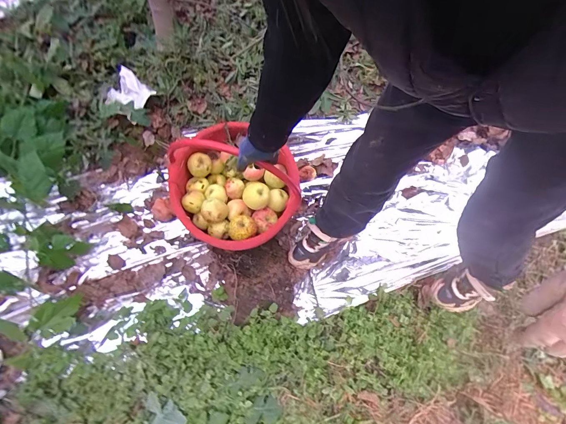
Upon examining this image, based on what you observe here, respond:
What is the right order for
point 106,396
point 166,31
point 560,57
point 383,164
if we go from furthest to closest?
point 166,31, point 106,396, point 383,164, point 560,57

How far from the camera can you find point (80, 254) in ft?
3.034

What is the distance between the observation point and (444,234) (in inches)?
40.28

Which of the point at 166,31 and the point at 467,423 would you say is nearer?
the point at 467,423

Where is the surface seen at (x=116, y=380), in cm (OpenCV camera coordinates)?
(-41.9, 42.4, 78.0)

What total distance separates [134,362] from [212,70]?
3.312ft

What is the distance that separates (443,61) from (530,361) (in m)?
1.030

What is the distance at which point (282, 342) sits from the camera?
84.3 cm

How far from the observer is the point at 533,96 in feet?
0.721

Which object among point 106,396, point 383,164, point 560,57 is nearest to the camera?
point 560,57

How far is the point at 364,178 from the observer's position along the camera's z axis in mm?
618

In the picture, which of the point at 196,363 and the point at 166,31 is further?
the point at 166,31

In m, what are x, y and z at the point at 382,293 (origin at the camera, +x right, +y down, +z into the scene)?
(0.293, 0.239, 0.906)

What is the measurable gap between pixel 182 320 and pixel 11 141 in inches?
28.88

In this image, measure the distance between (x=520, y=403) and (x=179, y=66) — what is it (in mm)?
1512

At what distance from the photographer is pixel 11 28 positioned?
4.499ft

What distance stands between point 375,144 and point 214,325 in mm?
627

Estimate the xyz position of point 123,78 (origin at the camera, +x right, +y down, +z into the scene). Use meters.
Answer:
(-0.569, -0.475, 1.101)

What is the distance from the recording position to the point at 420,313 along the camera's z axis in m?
0.896

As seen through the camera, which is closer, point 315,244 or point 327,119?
point 315,244

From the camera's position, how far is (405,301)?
913mm

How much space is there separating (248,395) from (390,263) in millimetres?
552

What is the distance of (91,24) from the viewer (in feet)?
4.496
